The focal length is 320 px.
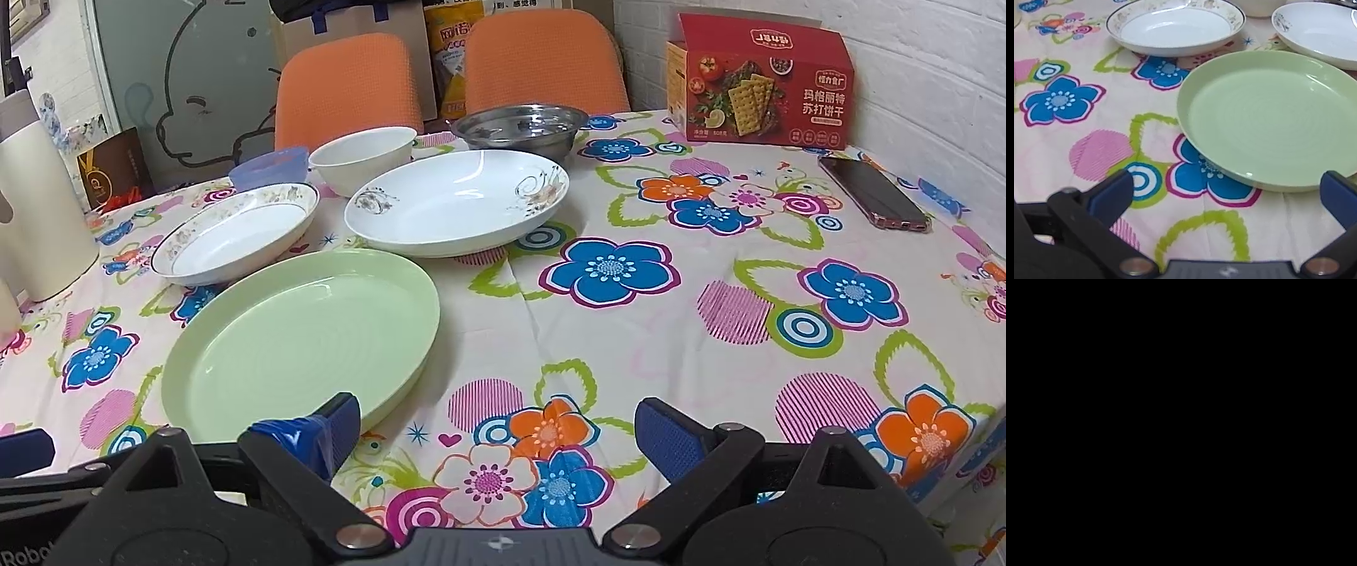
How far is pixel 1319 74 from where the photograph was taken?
304mm

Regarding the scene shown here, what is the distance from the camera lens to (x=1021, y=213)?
0.274ft

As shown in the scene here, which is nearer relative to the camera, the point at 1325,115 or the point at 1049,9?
the point at 1325,115

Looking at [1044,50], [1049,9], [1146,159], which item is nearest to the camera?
[1146,159]

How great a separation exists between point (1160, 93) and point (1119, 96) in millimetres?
41

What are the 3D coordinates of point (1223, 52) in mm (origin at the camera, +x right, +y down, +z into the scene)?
(44, -102, 362)

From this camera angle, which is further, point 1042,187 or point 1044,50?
point 1044,50

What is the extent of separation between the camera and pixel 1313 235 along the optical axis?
7.42 inches

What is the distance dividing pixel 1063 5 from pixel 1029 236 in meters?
0.537

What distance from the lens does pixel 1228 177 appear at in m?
0.229

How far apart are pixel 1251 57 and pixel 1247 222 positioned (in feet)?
0.617

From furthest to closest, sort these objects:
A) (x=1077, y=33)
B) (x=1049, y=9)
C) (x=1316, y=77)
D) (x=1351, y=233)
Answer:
(x=1049, y=9) → (x=1077, y=33) → (x=1316, y=77) → (x=1351, y=233)

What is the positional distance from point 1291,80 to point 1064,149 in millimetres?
233

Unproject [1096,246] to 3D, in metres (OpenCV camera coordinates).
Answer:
(-0.022, 0.026, 0.073)

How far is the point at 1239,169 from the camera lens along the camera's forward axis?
0.756 ft

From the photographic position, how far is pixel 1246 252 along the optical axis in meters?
0.185

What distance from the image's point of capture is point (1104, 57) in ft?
1.186

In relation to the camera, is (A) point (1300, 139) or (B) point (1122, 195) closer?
(B) point (1122, 195)

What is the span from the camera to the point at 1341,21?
39.5 centimetres

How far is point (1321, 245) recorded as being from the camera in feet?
0.597

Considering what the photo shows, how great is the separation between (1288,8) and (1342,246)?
40.0 cm

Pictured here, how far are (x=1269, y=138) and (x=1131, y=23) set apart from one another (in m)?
0.259

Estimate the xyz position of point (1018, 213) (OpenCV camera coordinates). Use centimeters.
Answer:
(-4.9, 2.3, 8.2)
